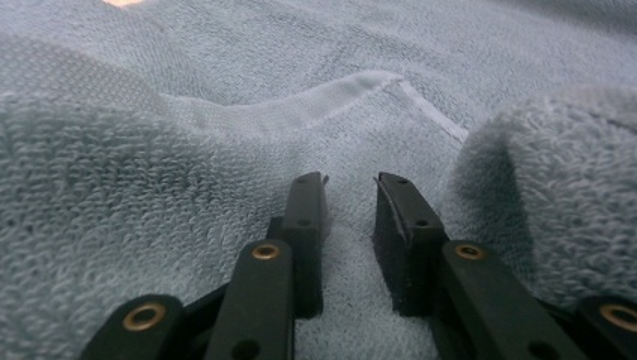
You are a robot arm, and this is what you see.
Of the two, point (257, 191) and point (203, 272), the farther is point (257, 191).
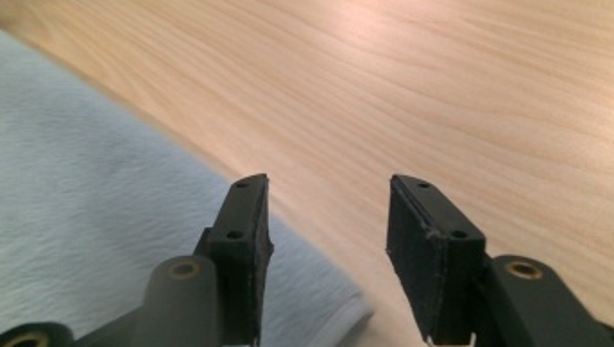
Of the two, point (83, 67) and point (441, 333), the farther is point (83, 67).
